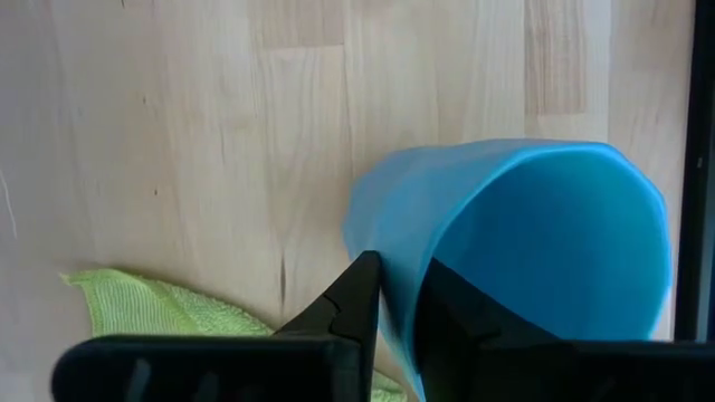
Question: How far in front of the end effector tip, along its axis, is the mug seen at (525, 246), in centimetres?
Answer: 2.4

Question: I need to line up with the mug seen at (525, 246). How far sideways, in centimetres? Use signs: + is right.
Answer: 5.1

